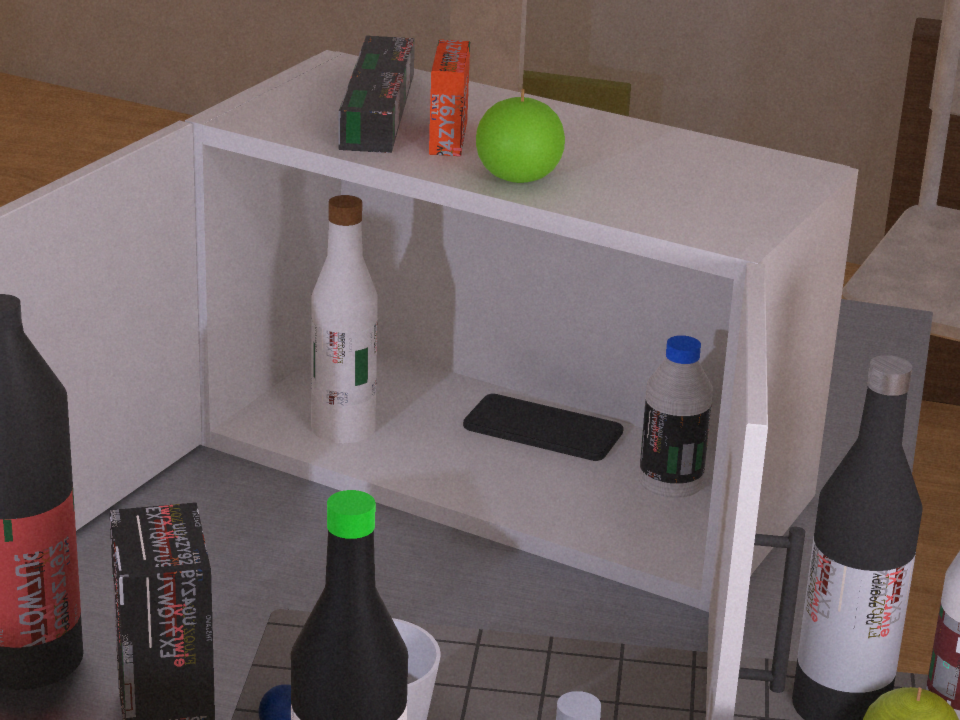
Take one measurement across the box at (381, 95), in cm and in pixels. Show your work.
True span ≈ 5.3 cm
Opposite edges: (348, 86), (405, 102)
Span in the image = sqrt((405 - 348)^2 + (102 - 86)^2) = 59 px
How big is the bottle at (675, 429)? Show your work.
True span ≈ 14.8 cm
Opposite edges: (669, 496), (685, 336)
Span in the image = sqrt((685 - 669)^2 + (496 - 336)^2) = 161 px
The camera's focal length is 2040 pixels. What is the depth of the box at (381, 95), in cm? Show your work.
Depth = focal length * true span / span in the image = 2040 * 5.3 / 59 = 183.3 cm
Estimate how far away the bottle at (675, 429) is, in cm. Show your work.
Depth = focal length * true span / span in the image = 2040 * 14.8 / 161 = 187.5 cm
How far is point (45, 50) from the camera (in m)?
4.929
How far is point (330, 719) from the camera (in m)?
1.298
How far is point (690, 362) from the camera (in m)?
1.787
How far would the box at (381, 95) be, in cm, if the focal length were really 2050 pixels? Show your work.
Depth = focal length * true span / span in the image = 2050 * 5.3 / 59 = 184.2 cm
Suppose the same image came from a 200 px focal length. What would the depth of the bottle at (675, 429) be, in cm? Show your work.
Depth = focal length * true span / span in the image = 200 * 14.8 / 161 = 18.4 cm
